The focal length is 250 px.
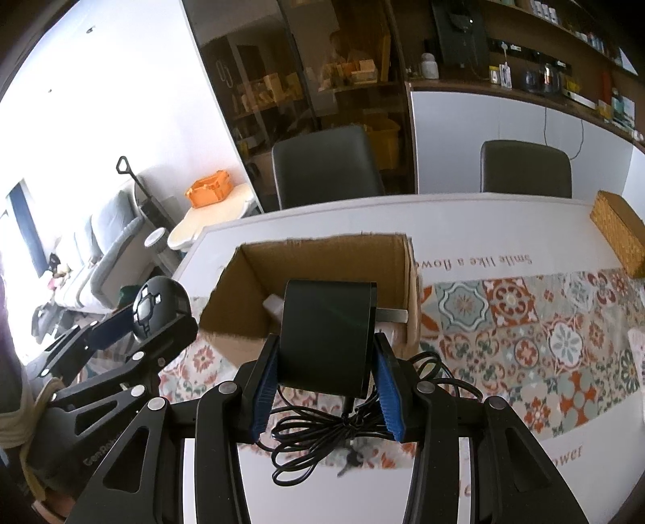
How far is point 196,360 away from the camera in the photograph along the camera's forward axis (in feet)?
1.327

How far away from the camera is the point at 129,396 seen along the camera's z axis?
0.224 feet

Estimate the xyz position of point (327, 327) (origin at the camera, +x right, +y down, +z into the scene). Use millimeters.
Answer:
(1, 21, 105)

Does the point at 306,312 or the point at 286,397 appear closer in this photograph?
the point at 306,312

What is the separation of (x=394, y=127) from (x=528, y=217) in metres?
0.802

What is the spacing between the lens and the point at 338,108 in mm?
955

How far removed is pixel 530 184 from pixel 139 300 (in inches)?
33.90

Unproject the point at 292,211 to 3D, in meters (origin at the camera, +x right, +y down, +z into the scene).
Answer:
(-0.092, -0.183, 0.663)

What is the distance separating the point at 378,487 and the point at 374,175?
3.004 feet

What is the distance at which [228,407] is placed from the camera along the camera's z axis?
0.066 metres

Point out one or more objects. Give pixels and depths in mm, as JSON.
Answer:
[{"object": "reel", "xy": [155, 306], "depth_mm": 135}, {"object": "patterned tile runner", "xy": [524, 319], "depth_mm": 309}, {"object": "black power adapter", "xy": [327, 335], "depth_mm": 104}]

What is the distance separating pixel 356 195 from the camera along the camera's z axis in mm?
904

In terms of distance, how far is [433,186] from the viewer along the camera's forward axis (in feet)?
3.251

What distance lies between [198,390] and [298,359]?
36.9 cm

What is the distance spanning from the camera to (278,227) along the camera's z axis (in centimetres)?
62.8

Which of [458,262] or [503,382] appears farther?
[458,262]

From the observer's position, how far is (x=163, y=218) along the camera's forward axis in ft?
5.294

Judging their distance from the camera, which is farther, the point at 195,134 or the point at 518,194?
the point at 195,134
